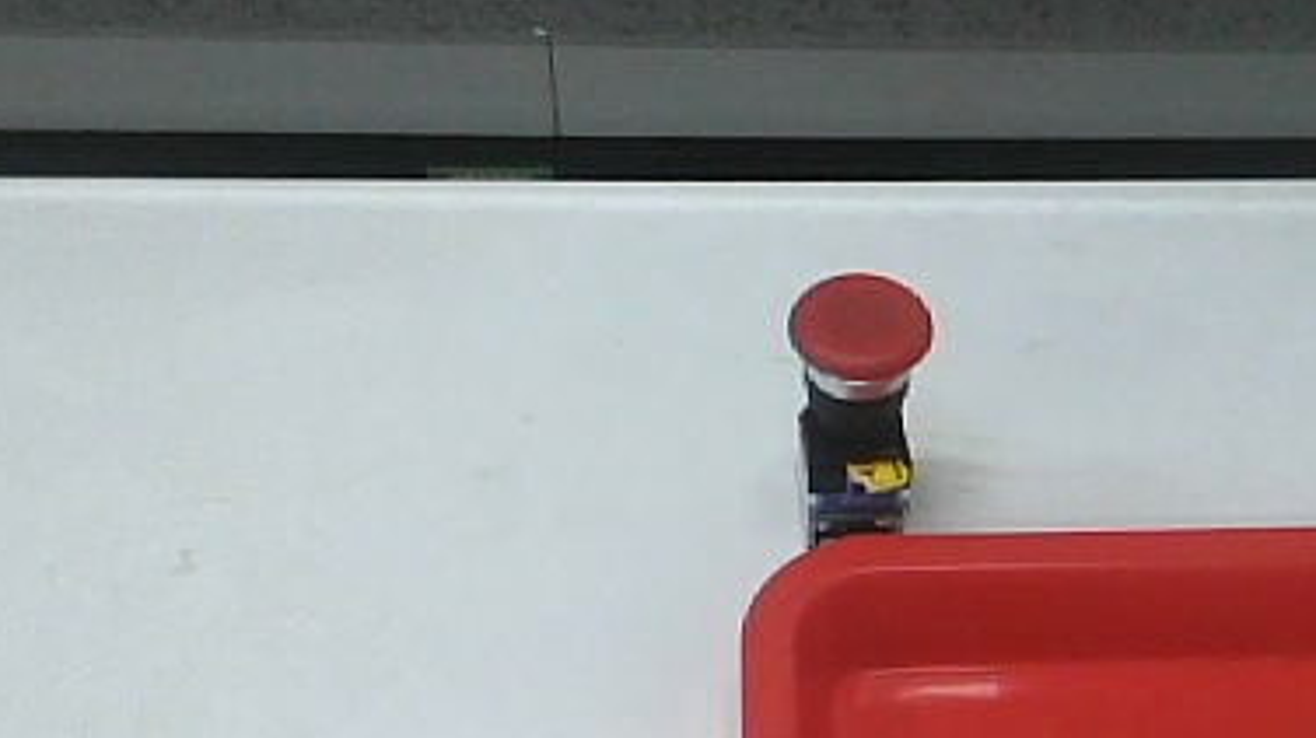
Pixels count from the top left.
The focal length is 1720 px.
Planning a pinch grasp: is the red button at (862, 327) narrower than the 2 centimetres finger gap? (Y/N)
N
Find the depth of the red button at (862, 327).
roughly 45.6 centimetres
